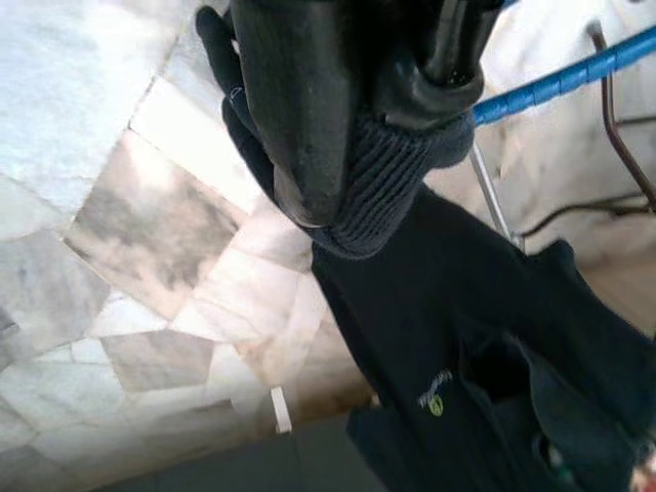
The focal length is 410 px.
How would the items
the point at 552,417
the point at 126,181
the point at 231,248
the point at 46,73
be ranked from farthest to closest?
the point at 231,248 > the point at 126,181 > the point at 46,73 > the point at 552,417

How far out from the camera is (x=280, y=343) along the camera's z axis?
4.104 ft

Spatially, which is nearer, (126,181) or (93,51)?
(93,51)

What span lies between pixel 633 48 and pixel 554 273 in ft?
1.264

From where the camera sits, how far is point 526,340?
52.2 centimetres

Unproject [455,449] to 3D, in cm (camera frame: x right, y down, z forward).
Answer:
(16.3, 25.7, 52.8)

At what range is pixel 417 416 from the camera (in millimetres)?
584

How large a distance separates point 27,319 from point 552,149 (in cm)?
143.0

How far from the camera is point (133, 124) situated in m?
0.757

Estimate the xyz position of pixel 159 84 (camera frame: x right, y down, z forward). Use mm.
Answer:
(-307, -301, 734)

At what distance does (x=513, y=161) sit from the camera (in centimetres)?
115.1

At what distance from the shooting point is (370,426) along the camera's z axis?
0.632m

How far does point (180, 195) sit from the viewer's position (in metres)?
0.867

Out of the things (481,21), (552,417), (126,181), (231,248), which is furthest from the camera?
(231,248)

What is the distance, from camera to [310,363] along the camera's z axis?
1356mm

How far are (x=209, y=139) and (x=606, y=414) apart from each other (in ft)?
2.532

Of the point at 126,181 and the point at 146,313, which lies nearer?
the point at 126,181

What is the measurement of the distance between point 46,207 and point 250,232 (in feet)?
1.349

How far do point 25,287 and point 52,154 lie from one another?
12.97 inches

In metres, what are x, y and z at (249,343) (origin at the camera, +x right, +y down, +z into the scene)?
(-0.236, 0.272, 1.207)

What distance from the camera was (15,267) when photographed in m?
0.848

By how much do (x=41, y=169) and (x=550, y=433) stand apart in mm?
907

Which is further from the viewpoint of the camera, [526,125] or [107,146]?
[526,125]
